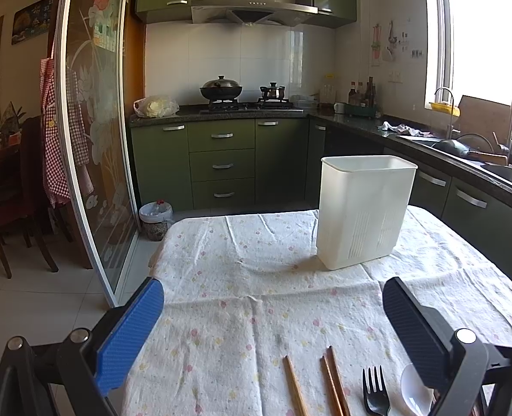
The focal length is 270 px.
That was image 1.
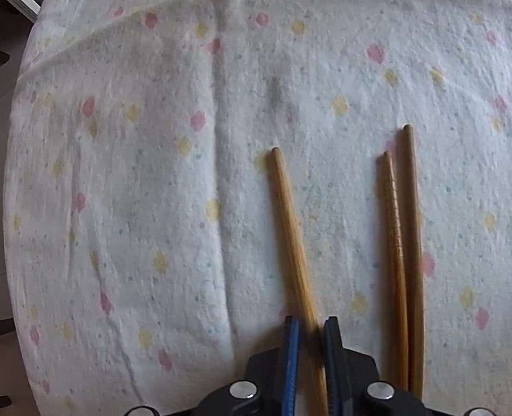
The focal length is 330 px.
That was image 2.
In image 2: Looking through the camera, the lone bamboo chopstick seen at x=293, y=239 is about 0.13 meters away.
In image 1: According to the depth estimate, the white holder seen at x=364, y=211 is 0.35 meters from the camera.
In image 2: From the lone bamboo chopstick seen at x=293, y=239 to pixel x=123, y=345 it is 0.09 meters.
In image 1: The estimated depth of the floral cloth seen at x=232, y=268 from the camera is 0.39 meters.
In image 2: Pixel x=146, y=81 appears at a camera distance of 0.15 meters.
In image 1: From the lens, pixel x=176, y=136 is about 1.74 meters away.
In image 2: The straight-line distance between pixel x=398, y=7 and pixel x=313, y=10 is 0.04 meters.
